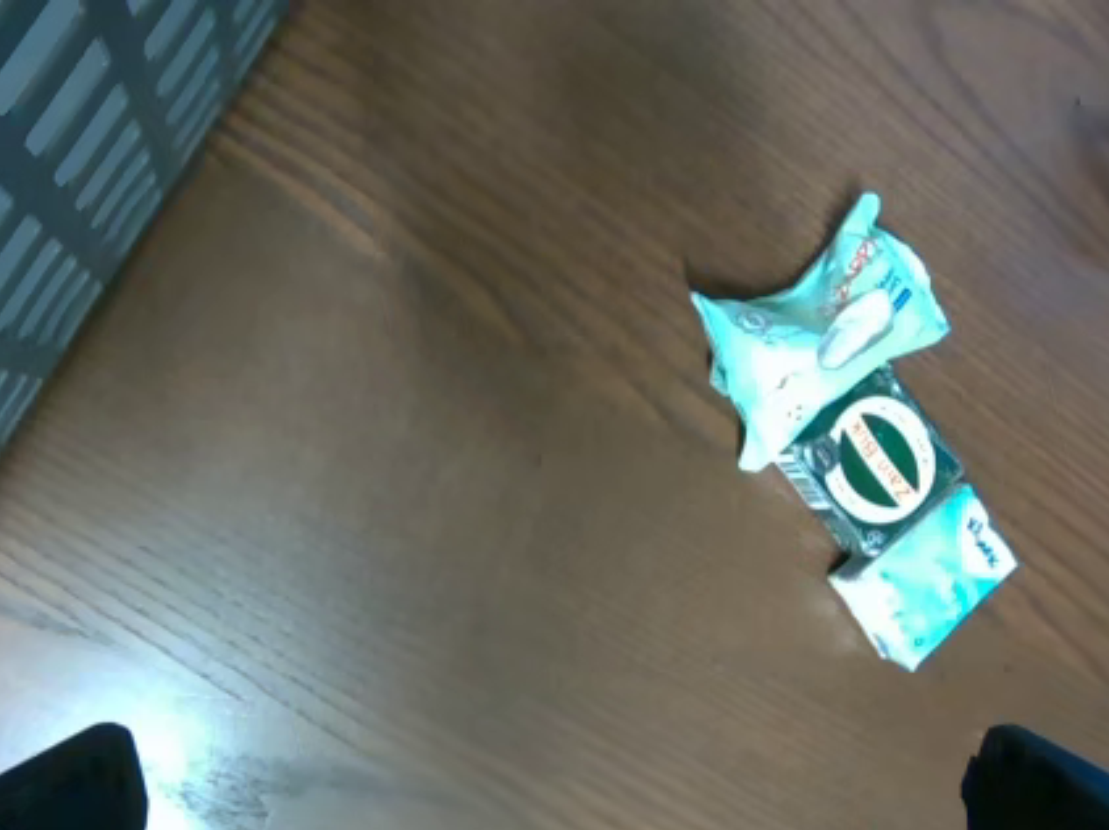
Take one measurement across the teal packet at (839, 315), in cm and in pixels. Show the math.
True size ≈ 10.5 cm
Edges: (716, 387), (923, 267)
Apparent size = √((923 - 716)² + (387 - 267)²) = 239 px
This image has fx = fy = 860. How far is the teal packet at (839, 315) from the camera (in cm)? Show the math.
Depth = focal length · true size / apparent size = 860 · 10.5 / 239 = 37.8 cm
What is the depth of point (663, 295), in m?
0.377
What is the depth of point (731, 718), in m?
0.385
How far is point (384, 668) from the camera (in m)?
0.349
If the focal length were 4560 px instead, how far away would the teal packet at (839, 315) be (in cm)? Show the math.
Depth = focal length · true size / apparent size = 4560 · 10.5 / 239 = 200.3 cm
